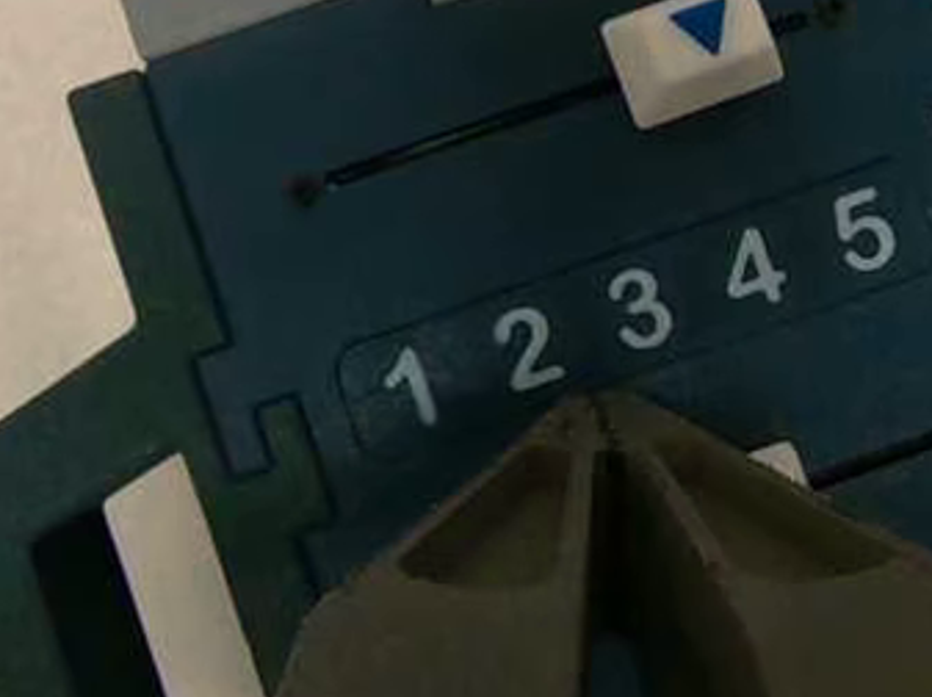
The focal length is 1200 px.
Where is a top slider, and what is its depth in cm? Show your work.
Position in the image: (692, 51)
Endpoints: (617, 79), (768, 24)
Size in the image = √((768 - 617)² + (79 - 24)²) = 161 px
True size ≈ 1.8 cm
Depth = focal length · true size / size in the image = 1200 · 1.8 / 161 = 13.4 cm
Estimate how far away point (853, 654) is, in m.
0.08
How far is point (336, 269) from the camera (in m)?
0.15
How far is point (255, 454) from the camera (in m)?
0.15
